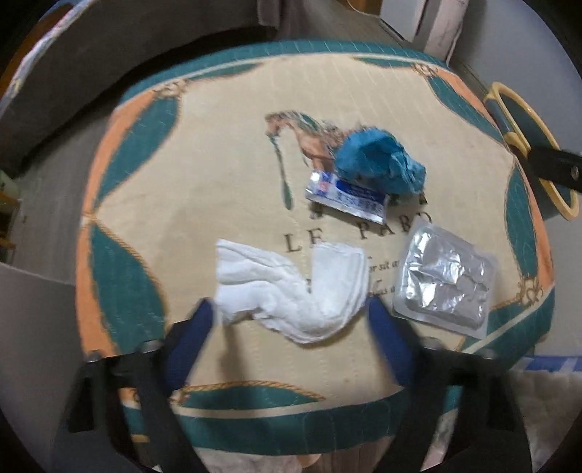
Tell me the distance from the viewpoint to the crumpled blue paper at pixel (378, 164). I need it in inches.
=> 4.5 inches or so.
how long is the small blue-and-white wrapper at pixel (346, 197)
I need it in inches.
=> I make the small blue-and-white wrapper at pixel (346, 197) about 2.1 inches.
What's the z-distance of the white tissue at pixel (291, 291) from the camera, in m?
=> Maybe 0.121 meters.
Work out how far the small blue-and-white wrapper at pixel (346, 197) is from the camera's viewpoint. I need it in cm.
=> Around 14.0 centimeters.
